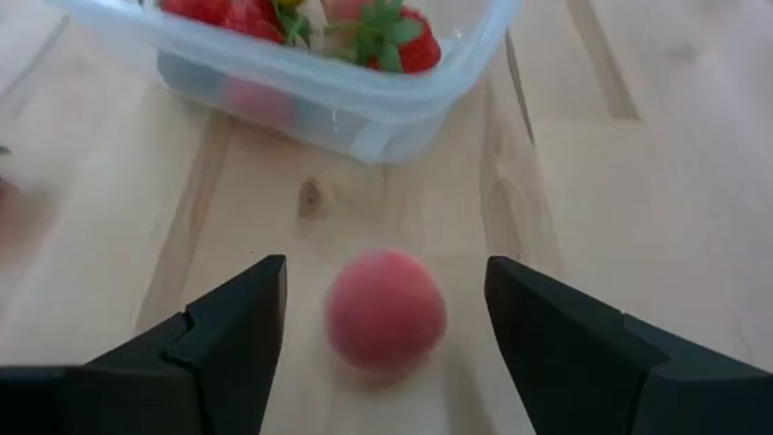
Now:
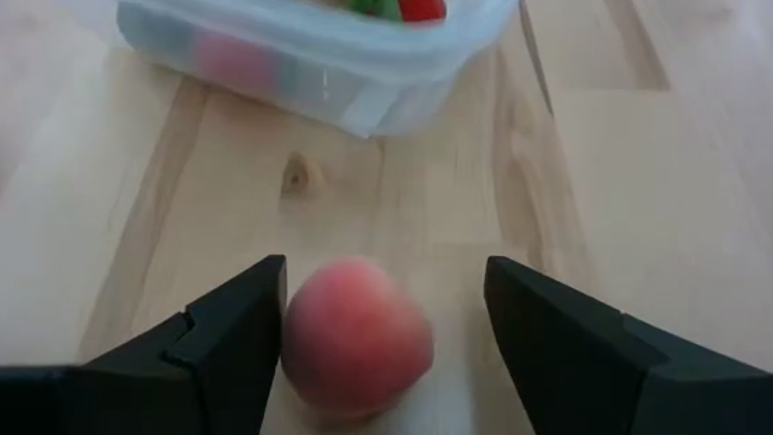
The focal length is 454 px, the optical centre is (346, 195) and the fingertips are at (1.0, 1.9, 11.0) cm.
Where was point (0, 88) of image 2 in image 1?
[56, 123]
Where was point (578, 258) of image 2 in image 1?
[554, 266]
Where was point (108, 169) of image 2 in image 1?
[149, 192]
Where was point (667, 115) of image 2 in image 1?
[636, 142]
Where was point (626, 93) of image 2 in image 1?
[601, 122]
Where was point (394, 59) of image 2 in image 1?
[392, 103]
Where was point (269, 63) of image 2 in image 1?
[285, 103]
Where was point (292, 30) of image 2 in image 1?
[304, 78]
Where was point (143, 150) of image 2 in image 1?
[179, 172]
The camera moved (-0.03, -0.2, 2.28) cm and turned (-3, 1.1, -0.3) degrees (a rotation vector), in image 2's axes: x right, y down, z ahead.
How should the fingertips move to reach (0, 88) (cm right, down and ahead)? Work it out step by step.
Match in image 1: (56, 123)
Lens distortion: small
Corrected for the turn = (56, 123) rotated by (3, -1.1, 0.3) degrees = (41, 96)
Shift in x = 41 − 0 = 41 px
Pixels from centre = 41 − 346 = -305 px
Depth = (focal length × move right − pixels from centre × move ahead) / shift = (454 × (-0.03) − (-305) × 2.28) / 41 = (-13.62 − (-695.4)) / 41 = 681.78 / 41 = 16.6 cm
Right of the camera ≈ -12.8 cm
Down from the camera ≈ -4.0 cm
From the fingertips = (right, down, depth) − fingertips = (-12.8, -4.0, 16.6) − (1.0, 1.9, 11.0) = (-13.8, -5.9, 5.6) cm
Is that point where the fingertips would close? no
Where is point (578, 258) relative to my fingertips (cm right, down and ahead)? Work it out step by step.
Match in image 1: (554, 266)
Lens distortion: small
Corrected for the turn = (554, 266) rotated by (3, -1.1, 0.3) degrees = (542, 242)
Shift in x = 542 − 578 = -36 px
Pixels from centre = 542 − 346 = 196 px
Depth = (focal length × move right − pixels from centre × move ahead) / shift = (454 × (-0.03) − 196 × 2.28) / (-36) = (-13.62 − 446.88) / (-36) = -460.5 / (-36) = 12.8 cm
Right of the camera = (x − centre x) × depth / focal length = (578 − 346) × 12.8 / 454 = 6.5 cm
Down from the camera = (y − centre y) × depth / focal length = (258 − 195) × 12.8 / 454 = 1.8 cm
From the fingertips = (right, down, depth) − fingertips = (6.5, 1.8, 12.8) − (1.0, 1.9, 11.0) = (5.5, -0.1, 1.8) cm
Is that point where the fingertips would close? no
